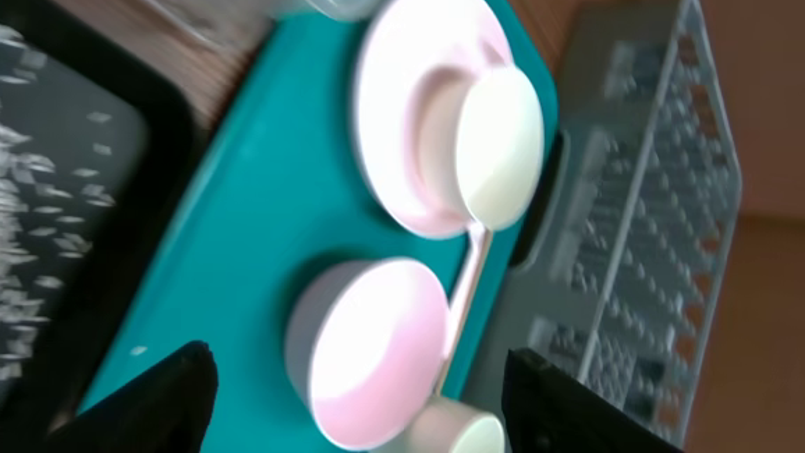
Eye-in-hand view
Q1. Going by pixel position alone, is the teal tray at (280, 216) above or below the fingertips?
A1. above

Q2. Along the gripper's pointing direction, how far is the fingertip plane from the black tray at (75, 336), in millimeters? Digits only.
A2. 79

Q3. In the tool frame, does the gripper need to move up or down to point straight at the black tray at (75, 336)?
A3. down

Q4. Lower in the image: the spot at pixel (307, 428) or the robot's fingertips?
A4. the spot at pixel (307, 428)

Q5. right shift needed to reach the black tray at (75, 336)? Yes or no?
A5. no

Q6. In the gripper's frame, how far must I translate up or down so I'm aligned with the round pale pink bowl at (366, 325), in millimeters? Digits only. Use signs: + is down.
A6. 151

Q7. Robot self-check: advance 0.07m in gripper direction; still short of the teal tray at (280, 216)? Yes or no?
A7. yes

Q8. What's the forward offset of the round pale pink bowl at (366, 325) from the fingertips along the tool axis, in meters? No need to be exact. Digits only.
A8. 0.18

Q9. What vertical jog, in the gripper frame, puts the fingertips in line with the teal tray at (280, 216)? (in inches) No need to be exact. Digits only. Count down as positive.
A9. 2

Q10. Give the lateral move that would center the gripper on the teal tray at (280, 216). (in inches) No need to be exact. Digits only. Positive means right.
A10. -2

